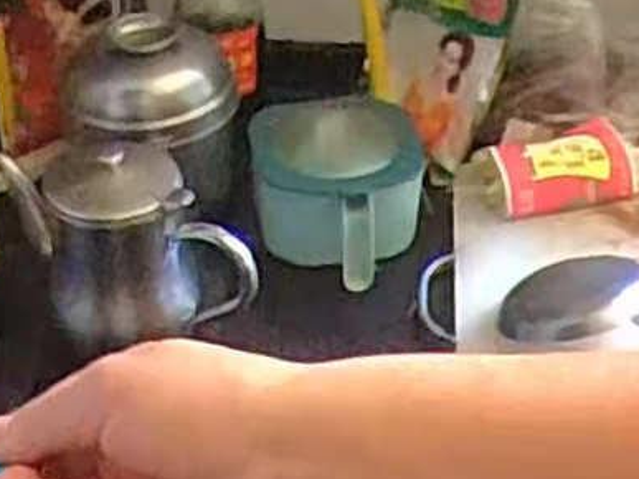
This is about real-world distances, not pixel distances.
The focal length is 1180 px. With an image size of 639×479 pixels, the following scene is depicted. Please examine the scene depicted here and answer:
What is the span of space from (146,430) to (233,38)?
65.0 centimetres

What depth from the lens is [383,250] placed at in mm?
901

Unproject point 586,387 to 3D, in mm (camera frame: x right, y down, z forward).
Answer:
(76, 42, 346)

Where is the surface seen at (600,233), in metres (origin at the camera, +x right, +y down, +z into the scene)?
(0.207, -0.004, 0.903)

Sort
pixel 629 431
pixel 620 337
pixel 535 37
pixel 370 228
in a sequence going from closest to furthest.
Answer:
pixel 629 431 → pixel 620 337 → pixel 370 228 → pixel 535 37

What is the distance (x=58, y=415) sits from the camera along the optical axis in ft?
1.20

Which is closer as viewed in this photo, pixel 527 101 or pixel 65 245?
pixel 65 245

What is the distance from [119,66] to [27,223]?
133mm

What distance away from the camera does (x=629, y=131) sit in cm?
96.8

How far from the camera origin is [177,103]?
0.87 m

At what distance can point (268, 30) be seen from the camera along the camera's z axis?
105.9 centimetres

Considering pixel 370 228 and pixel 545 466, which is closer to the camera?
pixel 545 466

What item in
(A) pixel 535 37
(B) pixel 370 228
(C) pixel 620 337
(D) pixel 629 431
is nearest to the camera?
(D) pixel 629 431

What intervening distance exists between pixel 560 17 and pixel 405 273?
0.787 feet

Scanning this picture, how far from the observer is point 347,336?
877 millimetres

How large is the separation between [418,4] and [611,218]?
256mm

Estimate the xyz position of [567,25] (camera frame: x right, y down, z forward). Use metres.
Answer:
(0.196, -0.171, 0.966)

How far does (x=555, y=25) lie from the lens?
964mm

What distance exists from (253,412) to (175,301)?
452 millimetres

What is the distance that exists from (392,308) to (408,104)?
18.9 cm

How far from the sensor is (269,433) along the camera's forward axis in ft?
1.14

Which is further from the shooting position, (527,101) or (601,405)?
(527,101)

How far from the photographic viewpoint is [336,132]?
940 mm
